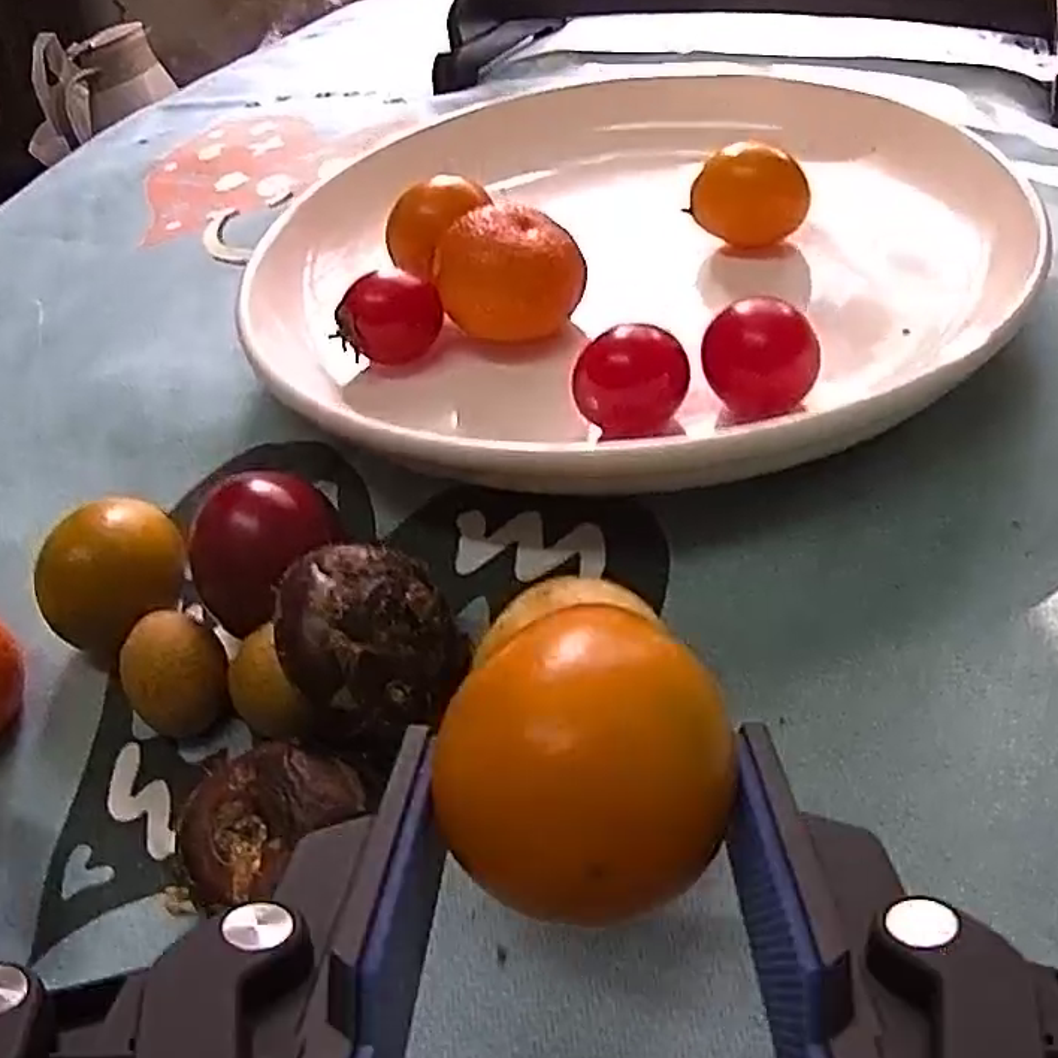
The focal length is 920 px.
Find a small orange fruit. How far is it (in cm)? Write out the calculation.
Pixel: (510, 275)
Edge pixels: (432, 273), (586, 273)
Apparent size = 586 - 432 = 154 px
Actual size ≈ 4.5 cm
Depth = focal length · actual size / apparent size = 920 · 4.5 / 154 = 26.9 cm
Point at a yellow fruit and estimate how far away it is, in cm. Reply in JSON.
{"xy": [169, 667], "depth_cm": 18.5}
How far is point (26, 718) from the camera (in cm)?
20.3
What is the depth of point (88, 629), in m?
0.200
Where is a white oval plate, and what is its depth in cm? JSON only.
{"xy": [916, 262], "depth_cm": 27.9}
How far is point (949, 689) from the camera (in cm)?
17.3
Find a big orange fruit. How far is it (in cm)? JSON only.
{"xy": [585, 761], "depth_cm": 9.8}
